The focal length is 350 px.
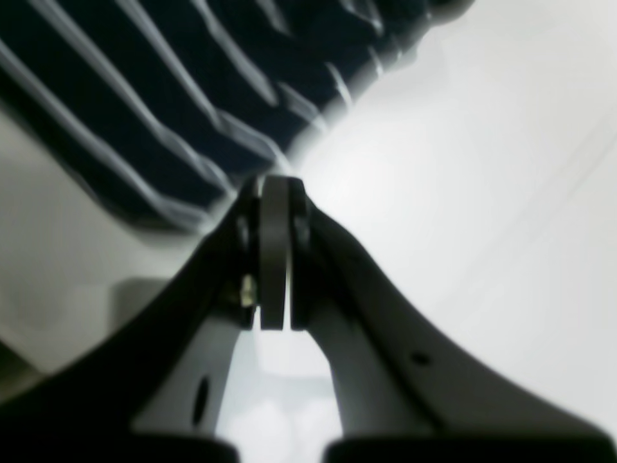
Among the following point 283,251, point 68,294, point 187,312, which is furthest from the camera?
point 68,294

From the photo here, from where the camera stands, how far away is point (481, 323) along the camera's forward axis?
0.22 m

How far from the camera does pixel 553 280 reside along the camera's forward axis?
0.747ft

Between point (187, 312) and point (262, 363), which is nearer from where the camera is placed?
point (187, 312)

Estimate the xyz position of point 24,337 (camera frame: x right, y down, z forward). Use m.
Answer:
(-0.158, 0.059, 0.183)

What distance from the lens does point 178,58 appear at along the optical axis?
19.6 centimetres

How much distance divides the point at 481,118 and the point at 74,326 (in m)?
0.27

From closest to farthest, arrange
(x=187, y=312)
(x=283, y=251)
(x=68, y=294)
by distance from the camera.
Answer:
(x=187, y=312) → (x=283, y=251) → (x=68, y=294)

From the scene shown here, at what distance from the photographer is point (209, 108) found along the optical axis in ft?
0.66

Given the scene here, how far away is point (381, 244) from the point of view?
0.697 feet

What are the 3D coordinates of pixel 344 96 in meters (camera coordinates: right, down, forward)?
(0.020, -0.079, 0.210)

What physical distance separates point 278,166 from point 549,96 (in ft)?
0.57

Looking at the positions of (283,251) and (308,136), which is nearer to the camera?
(283,251)

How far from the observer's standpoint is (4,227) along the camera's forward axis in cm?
18.3

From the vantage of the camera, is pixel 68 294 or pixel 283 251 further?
pixel 68 294

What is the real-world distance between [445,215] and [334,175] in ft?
0.23

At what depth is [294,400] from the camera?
8.04 inches

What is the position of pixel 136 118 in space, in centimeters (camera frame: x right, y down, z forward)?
(-9.8, -6.4, 19.2)

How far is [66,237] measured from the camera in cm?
18.7

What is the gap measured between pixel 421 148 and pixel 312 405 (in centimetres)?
16.5

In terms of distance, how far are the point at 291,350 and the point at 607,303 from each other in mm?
199

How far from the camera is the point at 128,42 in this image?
0.626 ft

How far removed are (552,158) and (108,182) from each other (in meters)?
0.27
